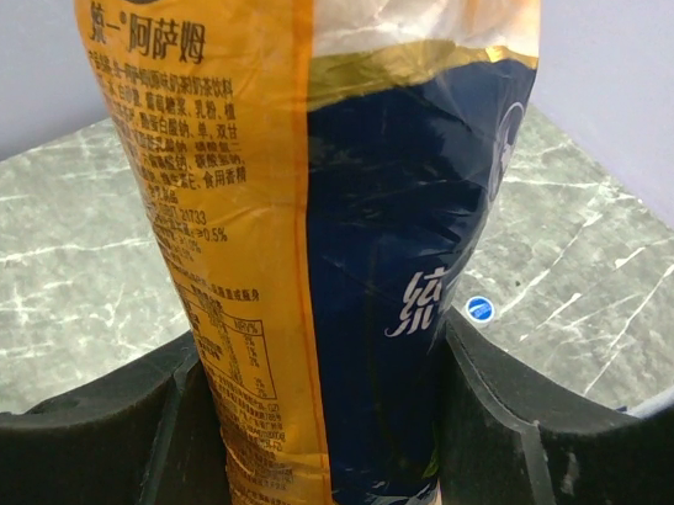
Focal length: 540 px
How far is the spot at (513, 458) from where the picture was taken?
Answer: about 64 mm
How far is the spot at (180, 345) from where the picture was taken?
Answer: about 107 mm
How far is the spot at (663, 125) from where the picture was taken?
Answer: about 571 mm
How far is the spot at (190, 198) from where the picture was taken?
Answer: about 70 mm
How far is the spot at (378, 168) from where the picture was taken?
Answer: about 68 mm
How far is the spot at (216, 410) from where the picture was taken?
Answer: about 109 mm
